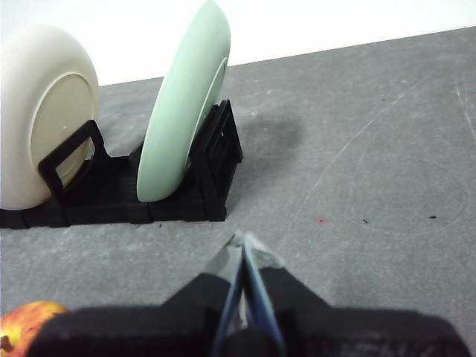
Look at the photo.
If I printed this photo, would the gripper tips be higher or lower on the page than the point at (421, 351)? higher
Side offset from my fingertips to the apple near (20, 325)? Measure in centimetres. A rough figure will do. 13 cm left
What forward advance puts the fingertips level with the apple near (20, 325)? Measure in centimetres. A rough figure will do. approximately 3 cm
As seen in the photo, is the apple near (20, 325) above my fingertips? no
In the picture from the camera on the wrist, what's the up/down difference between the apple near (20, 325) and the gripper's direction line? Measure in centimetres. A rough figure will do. 7 cm down
